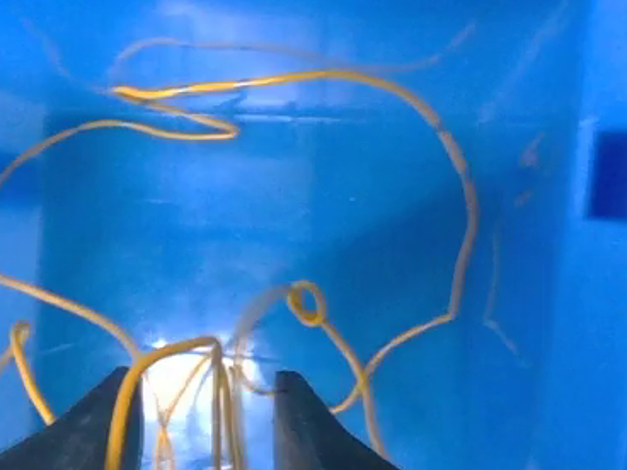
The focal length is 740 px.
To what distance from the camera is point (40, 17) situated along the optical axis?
0.412 feet

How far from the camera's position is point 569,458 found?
3.66 inches

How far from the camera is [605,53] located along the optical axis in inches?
3.63

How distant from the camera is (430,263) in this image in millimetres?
200

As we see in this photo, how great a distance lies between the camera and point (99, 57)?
0.504 feet

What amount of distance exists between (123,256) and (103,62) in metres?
0.070

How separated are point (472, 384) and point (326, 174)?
0.220ft

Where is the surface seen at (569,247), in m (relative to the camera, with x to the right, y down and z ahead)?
(0.031, 0.002, 0.094)

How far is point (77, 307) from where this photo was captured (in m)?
0.211

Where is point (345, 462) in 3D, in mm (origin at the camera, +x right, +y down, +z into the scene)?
(4, 29, 93)

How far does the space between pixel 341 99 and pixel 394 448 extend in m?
0.094

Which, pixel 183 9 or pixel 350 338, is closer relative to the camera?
pixel 183 9

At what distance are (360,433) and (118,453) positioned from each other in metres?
0.107

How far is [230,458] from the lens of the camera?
0.676 ft

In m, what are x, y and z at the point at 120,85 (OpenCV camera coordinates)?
(-0.048, -0.037, 0.183)

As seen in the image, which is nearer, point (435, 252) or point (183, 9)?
point (183, 9)

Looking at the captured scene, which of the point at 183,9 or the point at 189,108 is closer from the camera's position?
the point at 183,9

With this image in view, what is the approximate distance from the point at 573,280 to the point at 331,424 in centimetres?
4.0

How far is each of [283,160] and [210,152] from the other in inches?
0.84

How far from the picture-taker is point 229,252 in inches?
8.16

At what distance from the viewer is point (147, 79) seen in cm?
17.7
